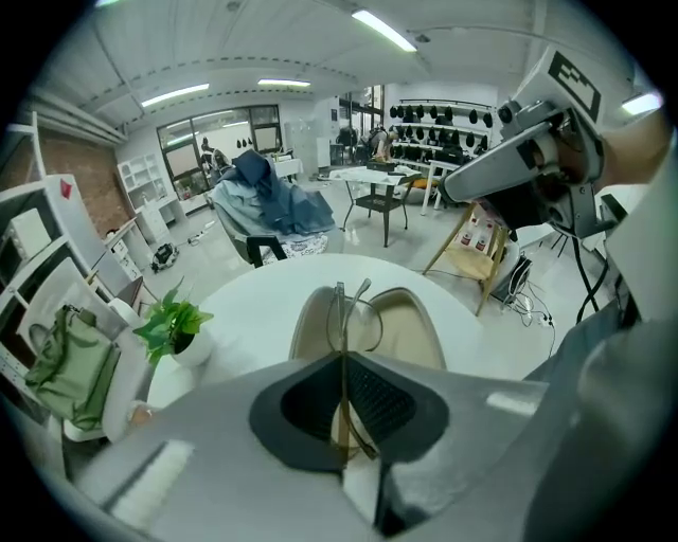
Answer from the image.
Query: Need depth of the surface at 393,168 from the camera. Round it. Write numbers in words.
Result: One hundred twenty-seven centimetres.
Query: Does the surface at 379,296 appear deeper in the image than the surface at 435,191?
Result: No.
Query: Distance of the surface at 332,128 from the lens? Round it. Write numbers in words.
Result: Three hundred seventy-seven centimetres.
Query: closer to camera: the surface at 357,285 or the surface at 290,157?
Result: The surface at 357,285.
